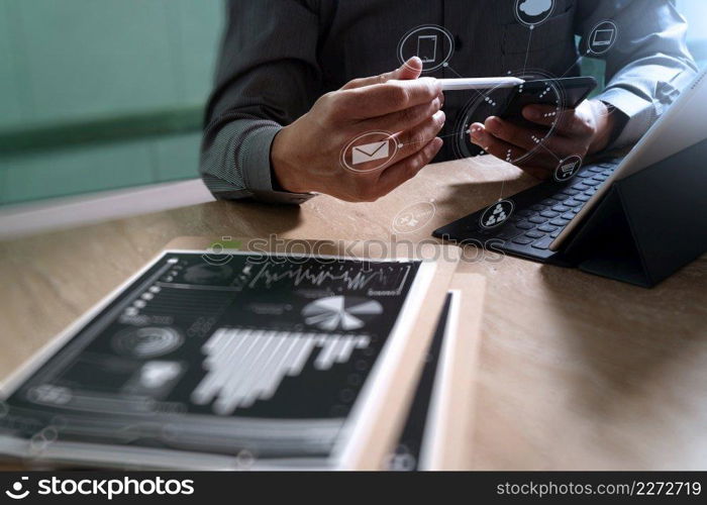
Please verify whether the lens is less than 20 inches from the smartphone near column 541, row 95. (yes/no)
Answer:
no
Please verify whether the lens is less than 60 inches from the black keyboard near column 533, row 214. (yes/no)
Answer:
yes
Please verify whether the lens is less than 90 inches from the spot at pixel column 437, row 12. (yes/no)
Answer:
yes
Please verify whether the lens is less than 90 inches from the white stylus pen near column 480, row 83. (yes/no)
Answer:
yes
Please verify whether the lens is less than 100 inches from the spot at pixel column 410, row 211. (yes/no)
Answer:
yes
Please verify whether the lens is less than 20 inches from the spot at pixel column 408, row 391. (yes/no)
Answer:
no
